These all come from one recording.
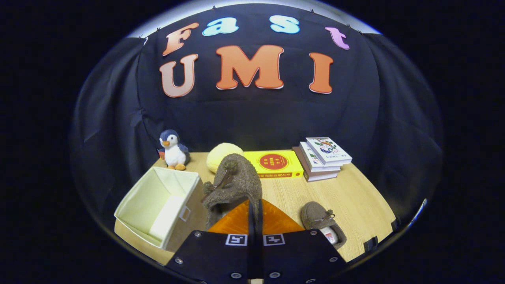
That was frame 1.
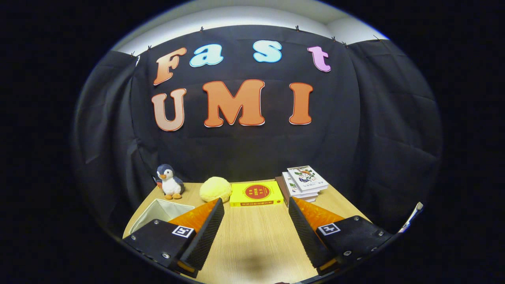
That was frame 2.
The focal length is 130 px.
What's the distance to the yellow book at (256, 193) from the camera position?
591 mm
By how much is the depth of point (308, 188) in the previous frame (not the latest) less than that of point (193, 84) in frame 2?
178 mm
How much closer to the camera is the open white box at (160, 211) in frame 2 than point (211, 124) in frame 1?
373 mm
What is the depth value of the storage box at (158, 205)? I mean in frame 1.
303 mm
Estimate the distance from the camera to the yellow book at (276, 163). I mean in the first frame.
537 mm
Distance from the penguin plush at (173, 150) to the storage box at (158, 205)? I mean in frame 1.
304 mm
